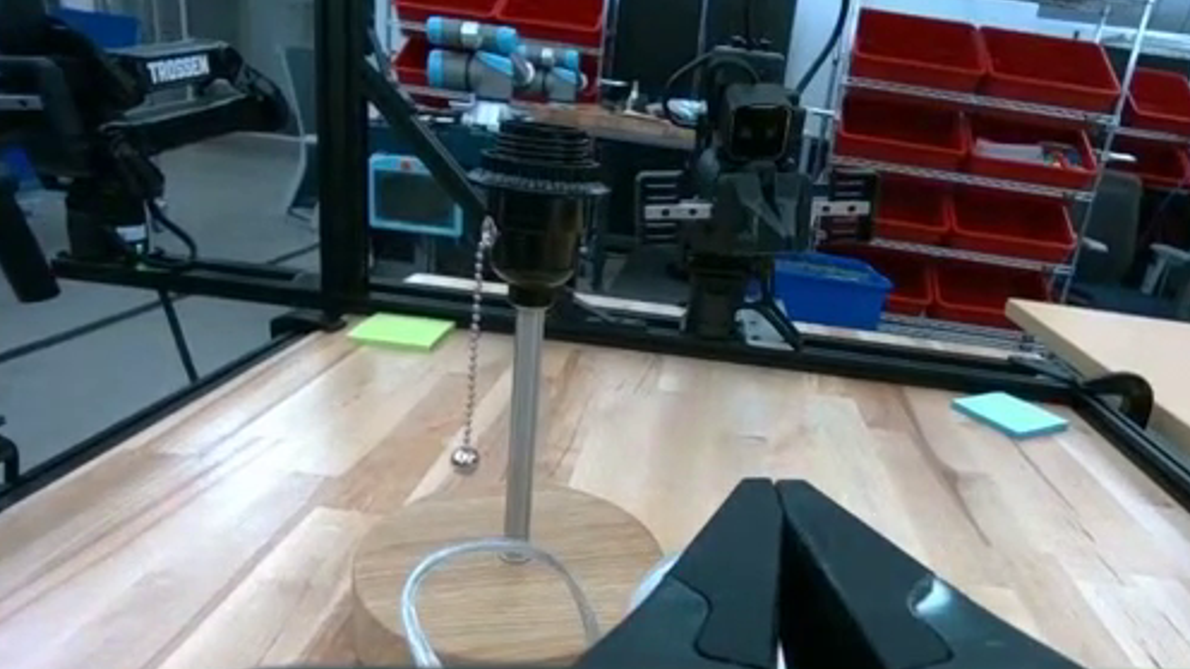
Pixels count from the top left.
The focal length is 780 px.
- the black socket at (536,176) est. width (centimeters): 4.0
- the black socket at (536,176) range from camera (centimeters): 27.3
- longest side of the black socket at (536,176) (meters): 0.061
